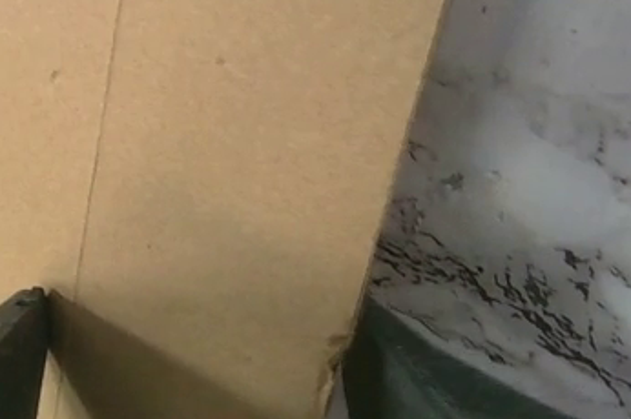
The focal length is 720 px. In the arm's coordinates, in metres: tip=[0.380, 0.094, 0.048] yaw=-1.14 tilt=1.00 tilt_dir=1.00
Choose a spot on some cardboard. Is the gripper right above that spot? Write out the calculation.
Cardboard: pixel (103, 24)
Where the gripper would land: (200, 306)
Gap right in the picture ~ -0.004 m
Gap up in the picture ~ 0.056 m
Picture right, in the arm's axes = (cos(yaw), sin(yaw)) = (cos(-1.14), sin(-1.14)) = (0.418, -0.909)
Picture up, in the arm's axes = (-sin(yaw), cos(yaw)) = (0.909, 0.418)
Move = gap right * picture right + gap up * picture up = -0.004 * (0.418, -0.909) + 0.056 * (0.909, 0.418) = (0.049, 0.027) m
Target = tip + move = (0.380, 0.094) + (0.049, 0.027) = (0.429, 0.121) m
Distance to move = sqrt(0.049**2 + 0.027**2) = 0.056 m
Lined up (within 0.02 m)? 0.056 >= 0.02, so no
